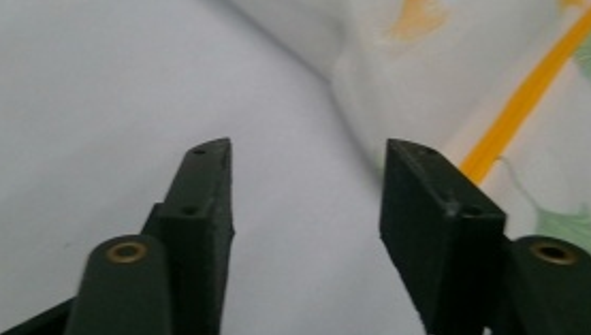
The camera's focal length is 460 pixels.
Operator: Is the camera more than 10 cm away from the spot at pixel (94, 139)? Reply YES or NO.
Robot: YES
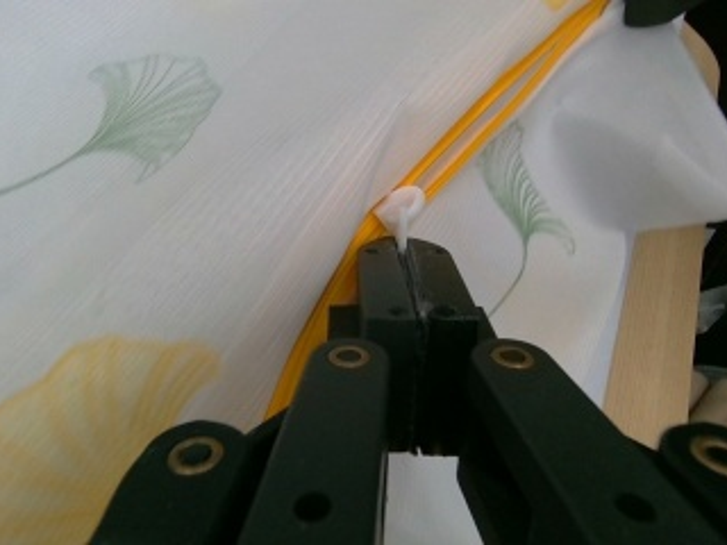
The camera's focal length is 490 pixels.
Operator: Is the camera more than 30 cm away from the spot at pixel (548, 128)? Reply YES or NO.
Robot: NO
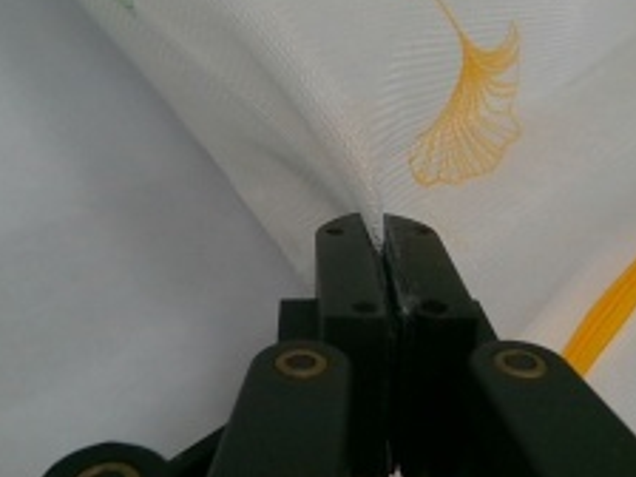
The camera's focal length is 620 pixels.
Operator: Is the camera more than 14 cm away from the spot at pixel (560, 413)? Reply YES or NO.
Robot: NO
